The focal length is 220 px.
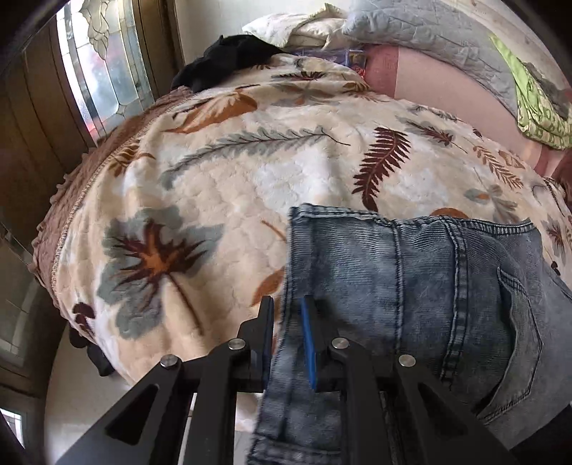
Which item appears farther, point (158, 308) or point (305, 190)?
point (305, 190)

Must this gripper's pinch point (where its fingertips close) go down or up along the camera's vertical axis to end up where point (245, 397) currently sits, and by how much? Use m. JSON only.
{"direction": "down", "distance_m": 0.058}

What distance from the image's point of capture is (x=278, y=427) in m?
0.09

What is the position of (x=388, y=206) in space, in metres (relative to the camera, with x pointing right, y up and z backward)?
(0.099, 0.038, -0.191)

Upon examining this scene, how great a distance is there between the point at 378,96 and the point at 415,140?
25.4 cm

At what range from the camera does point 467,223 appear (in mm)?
116

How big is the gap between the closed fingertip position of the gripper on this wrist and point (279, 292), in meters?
0.01

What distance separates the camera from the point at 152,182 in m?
0.20

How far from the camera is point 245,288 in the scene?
0.14 m

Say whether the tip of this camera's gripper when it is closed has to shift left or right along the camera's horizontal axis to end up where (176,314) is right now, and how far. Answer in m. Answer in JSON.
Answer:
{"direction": "left", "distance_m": 0.067}

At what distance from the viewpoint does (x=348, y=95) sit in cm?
39.0

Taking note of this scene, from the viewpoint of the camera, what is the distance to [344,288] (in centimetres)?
11.4

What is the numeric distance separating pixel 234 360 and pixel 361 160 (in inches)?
9.71

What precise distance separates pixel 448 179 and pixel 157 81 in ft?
3.74

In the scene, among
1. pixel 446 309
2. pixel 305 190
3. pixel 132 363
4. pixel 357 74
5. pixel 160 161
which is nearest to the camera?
pixel 446 309

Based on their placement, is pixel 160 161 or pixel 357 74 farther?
pixel 357 74

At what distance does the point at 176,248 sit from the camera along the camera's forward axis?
157 mm

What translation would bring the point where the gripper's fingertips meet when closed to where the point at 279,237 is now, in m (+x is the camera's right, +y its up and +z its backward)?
(-0.005, 0.041, -0.037)

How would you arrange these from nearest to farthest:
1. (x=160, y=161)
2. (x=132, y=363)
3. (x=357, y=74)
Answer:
(x=132, y=363) → (x=160, y=161) → (x=357, y=74)

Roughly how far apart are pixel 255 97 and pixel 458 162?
0.36m

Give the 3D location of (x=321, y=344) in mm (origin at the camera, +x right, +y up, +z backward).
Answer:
(13, -36, -73)

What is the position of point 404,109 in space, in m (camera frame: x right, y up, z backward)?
(0.283, 0.323, -0.388)

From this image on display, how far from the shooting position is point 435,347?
8.6 centimetres

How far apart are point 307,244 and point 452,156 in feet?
1.13

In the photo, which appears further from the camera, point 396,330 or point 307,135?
point 307,135

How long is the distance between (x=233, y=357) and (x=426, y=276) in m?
0.10

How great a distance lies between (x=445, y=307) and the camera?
0.303 ft
